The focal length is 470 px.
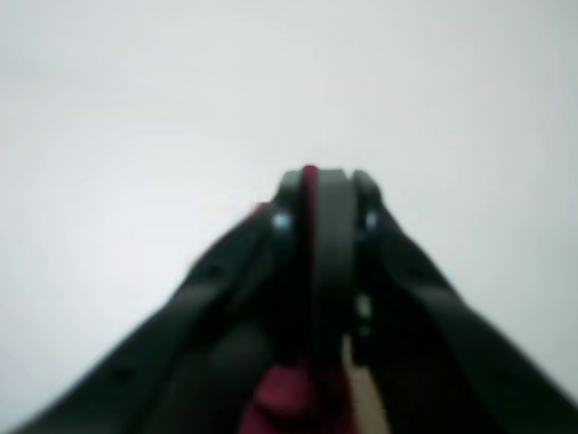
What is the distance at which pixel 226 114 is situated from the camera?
8.37 inches

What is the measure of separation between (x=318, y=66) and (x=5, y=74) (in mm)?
143

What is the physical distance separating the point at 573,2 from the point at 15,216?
284mm

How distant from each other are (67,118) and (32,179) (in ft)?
0.103

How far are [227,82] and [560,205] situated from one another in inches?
6.21

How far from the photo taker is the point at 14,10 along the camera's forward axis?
0.234 metres

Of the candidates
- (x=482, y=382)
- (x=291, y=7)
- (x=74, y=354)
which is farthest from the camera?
(x=291, y=7)

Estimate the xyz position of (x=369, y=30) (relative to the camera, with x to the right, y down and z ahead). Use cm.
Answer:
(4.0, -9.2, 23.0)

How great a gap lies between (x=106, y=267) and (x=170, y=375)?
13.1 centimetres

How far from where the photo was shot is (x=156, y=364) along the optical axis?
65 millimetres

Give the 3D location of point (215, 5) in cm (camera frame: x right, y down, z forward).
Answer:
(-3.6, -10.5, 23.7)

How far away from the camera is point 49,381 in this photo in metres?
0.166

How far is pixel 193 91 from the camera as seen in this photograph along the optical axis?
0.217 metres

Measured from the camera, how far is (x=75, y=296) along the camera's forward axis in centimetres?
17.9

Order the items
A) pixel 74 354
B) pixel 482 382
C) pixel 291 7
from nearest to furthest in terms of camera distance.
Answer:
1. pixel 482 382
2. pixel 74 354
3. pixel 291 7

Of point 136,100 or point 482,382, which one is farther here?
point 136,100

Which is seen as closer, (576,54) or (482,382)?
(482,382)

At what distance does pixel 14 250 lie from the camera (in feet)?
0.612

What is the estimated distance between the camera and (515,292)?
0.584ft

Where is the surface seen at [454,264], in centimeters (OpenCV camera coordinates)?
(6.6, 1.9, 18.2)

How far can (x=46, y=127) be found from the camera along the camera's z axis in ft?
0.684

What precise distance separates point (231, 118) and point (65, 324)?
10.7 cm
